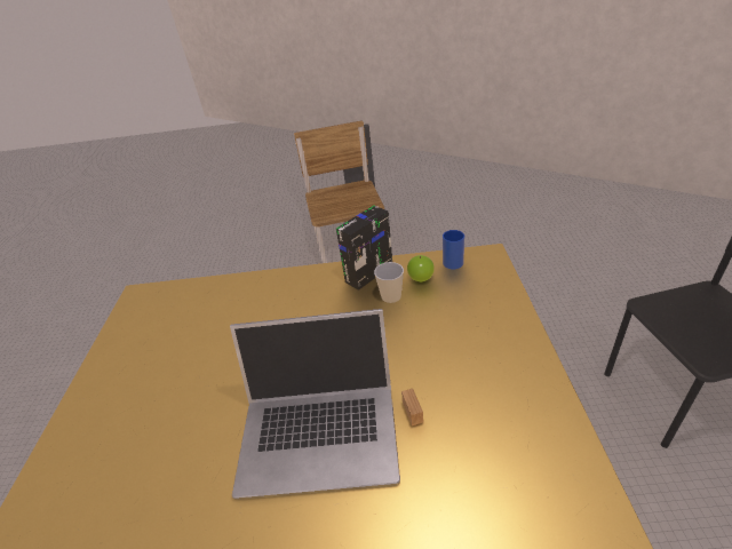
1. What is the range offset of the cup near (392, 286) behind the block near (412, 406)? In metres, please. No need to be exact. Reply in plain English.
I'd say 0.3 meters.
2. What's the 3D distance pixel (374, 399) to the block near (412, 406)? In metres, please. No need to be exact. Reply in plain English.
About 0.1 meters apart.
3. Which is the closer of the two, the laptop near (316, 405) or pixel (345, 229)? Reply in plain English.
I'd say the laptop near (316, 405).
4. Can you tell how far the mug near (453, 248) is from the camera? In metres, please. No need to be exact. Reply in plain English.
It's about 1.4 meters away.
